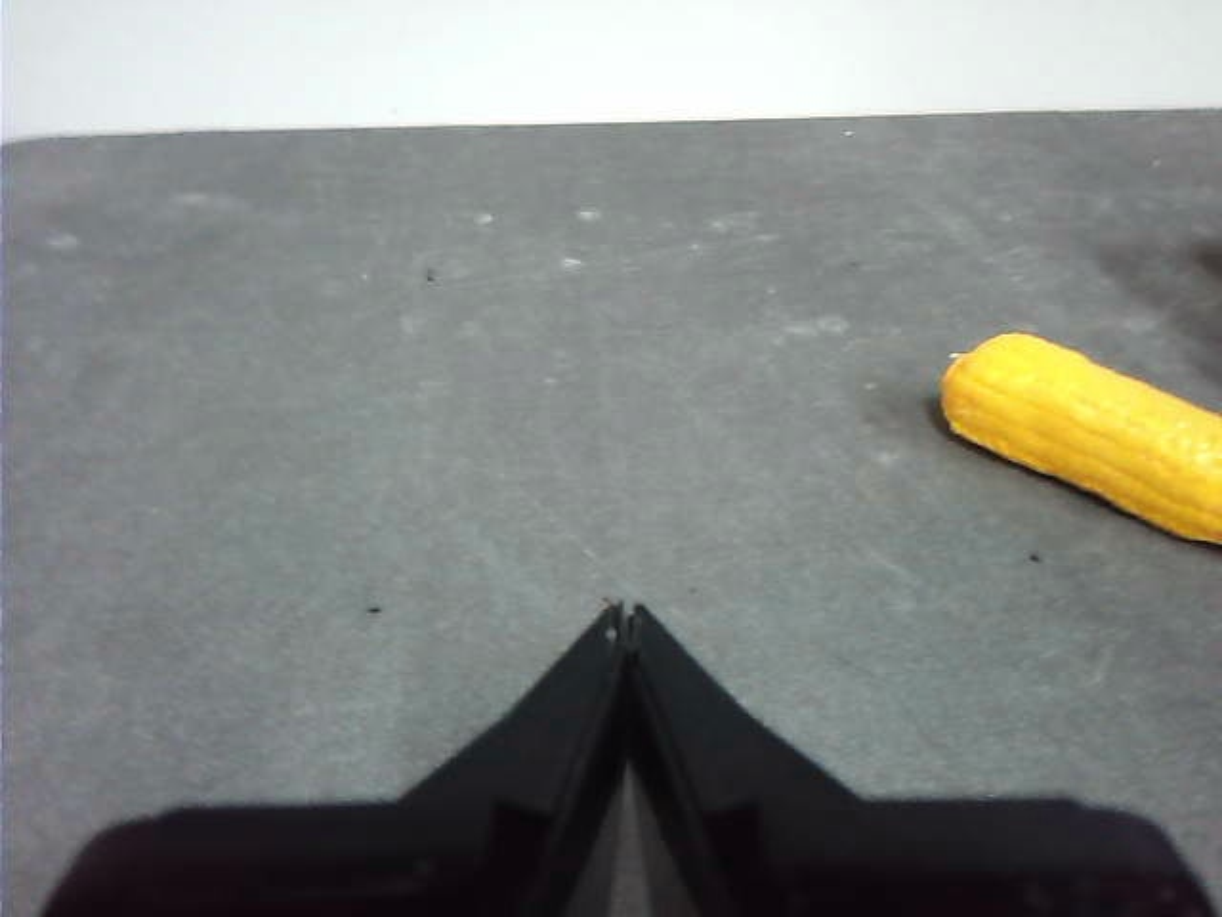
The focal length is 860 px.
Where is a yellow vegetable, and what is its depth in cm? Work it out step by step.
Pixel: (1089, 434)
Edges: (1071, 484), (1119, 374)
Size in the image = sqrt((1119 - 1071)**2 + (484 - 374)**2) = 120 px
Actual size ~ 4.3 cm
Distance from the camera = focal length * actual size / size in the image = 860 * 4.3 / 120 = 30.8 cm
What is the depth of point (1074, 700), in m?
0.25
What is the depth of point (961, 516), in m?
0.31
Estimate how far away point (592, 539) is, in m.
0.29
